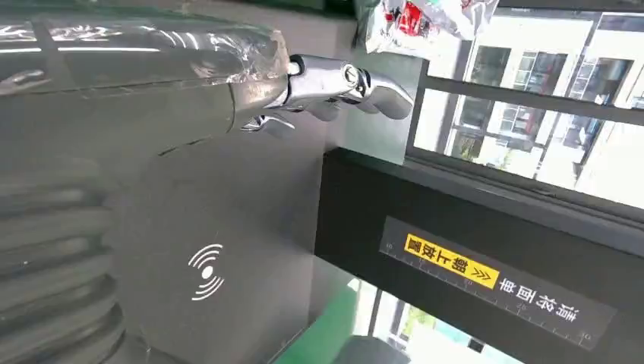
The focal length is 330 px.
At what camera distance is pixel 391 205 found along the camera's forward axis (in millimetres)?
349

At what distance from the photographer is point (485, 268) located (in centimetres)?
30.5

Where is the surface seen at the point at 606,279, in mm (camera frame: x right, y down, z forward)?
(220, 73, 251)

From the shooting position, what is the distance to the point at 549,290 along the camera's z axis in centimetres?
27.7

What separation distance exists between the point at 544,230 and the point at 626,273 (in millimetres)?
58

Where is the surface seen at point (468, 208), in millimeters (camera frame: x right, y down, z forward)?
(135, 22, 300)

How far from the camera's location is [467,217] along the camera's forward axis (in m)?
0.303

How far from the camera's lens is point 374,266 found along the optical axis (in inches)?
15.12

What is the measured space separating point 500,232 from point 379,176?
0.409 ft

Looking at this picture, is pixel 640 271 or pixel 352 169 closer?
pixel 640 271

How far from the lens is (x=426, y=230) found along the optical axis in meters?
0.332

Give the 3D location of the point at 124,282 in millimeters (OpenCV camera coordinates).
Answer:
(-132, 66, 221)

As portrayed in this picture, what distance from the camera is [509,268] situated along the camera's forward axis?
0.292 metres

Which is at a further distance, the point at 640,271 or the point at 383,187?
the point at 383,187

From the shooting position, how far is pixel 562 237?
0.855 feet

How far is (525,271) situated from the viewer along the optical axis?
28.5 centimetres

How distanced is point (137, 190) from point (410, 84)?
54.3 cm

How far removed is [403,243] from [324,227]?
0.106 meters

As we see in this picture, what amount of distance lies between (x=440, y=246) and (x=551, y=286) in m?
0.095

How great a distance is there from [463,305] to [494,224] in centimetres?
9.5
